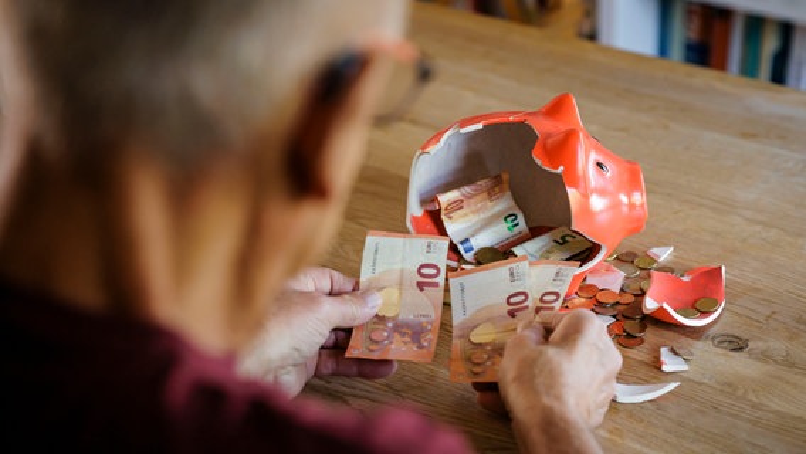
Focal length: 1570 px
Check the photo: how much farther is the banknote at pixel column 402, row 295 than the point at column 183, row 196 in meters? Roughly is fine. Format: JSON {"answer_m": 0.5}
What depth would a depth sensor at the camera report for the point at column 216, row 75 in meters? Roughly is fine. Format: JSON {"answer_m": 0.9}
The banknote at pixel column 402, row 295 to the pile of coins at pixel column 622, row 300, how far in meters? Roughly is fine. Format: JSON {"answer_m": 0.2}
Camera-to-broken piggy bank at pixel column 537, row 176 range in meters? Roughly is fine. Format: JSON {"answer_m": 1.5}
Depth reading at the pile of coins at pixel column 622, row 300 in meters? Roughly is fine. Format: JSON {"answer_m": 1.4}
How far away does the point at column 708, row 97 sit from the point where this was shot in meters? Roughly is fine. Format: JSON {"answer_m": 1.7}
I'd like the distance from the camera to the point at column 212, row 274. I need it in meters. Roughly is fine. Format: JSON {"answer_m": 0.9}
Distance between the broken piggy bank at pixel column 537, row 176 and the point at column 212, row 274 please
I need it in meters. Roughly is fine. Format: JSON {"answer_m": 0.6}
